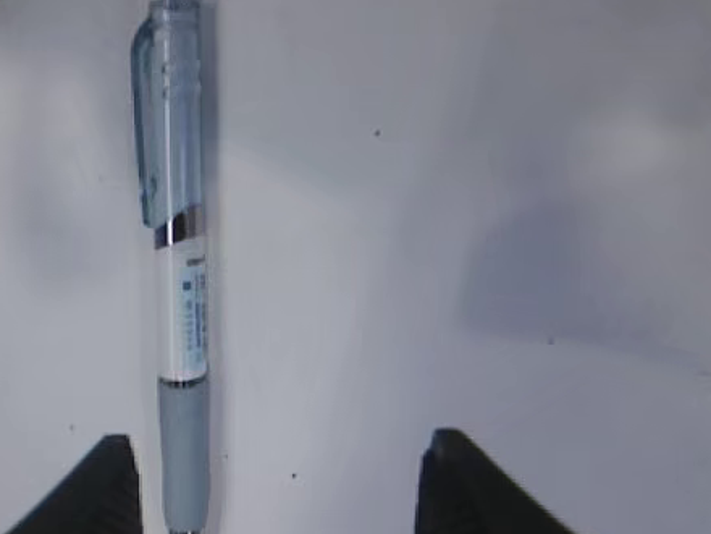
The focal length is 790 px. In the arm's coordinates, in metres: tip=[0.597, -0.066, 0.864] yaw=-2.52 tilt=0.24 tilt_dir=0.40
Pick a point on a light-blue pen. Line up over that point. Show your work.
Light-blue pen: at (167, 44)
Going straight down, the gripper lands at: (338, 292)
Gap right in the image ≈ -0.039 m
Gap up in the image ≈ 0.054 m
Image right, in the arm's axes = (cos(yaw), sin(yaw)) = (cos(-2.52), sin(-2.52)) = (-0.813, -0.582)
Image up, in the arm's axes = (-sin(yaw), cos(yaw)) = (0.582, -0.813)
Move = gap right × image right + gap up × image up = -0.039 × (-0.813, -0.582) + 0.054 × (0.582, -0.813) = (0.063, -0.021) m
Target = tip + move = (0.597, -0.066) + (0.063, -0.021) = (0.660, -0.087) m
Distance to move = √(0.063² + (-0.021)²) = 0.066 m
Lined up to begin with (within 0.02 m)? 0.066 ≥ 0.02, so no
